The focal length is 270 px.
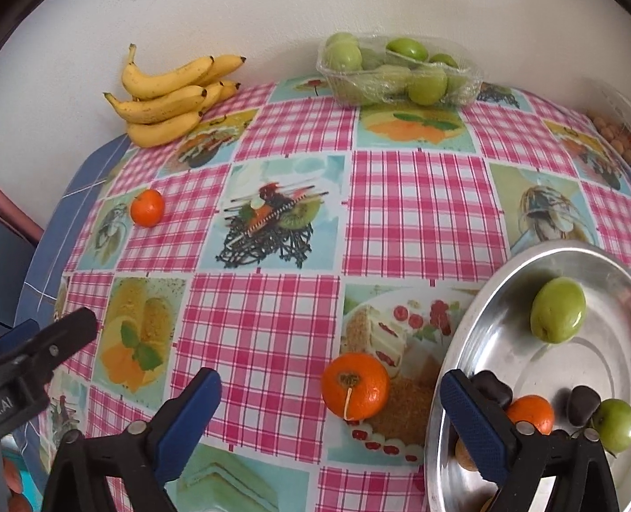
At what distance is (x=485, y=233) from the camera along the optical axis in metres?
0.175

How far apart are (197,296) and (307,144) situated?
173mm

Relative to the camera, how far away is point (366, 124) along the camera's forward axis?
254mm

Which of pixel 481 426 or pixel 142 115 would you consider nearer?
pixel 481 426

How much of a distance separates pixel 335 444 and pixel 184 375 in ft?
0.395

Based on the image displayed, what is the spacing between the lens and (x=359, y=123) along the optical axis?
257mm

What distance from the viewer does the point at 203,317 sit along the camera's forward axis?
0.191 metres

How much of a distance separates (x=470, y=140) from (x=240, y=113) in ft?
0.944

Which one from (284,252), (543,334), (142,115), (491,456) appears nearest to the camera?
(491,456)

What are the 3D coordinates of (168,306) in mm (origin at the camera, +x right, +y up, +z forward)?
(-125, -39, 204)

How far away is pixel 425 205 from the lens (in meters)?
0.195

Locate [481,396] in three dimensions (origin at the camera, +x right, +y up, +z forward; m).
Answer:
(0.059, -0.048, 0.074)

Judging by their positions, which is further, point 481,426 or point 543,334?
point 543,334

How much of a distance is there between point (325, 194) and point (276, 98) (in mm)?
212

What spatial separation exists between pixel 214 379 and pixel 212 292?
0.372ft

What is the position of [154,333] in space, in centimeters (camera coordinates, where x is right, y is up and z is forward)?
(-13.7, -6.1, 19.5)

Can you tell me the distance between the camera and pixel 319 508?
0.364 ft

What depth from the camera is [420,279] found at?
169mm

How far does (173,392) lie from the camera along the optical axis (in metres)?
0.167

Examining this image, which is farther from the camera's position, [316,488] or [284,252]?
[284,252]

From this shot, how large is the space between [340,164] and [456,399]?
204 mm

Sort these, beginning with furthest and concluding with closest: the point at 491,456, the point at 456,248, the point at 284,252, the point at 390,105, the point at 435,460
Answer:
the point at 390,105, the point at 284,252, the point at 456,248, the point at 435,460, the point at 491,456

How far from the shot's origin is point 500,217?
177 millimetres
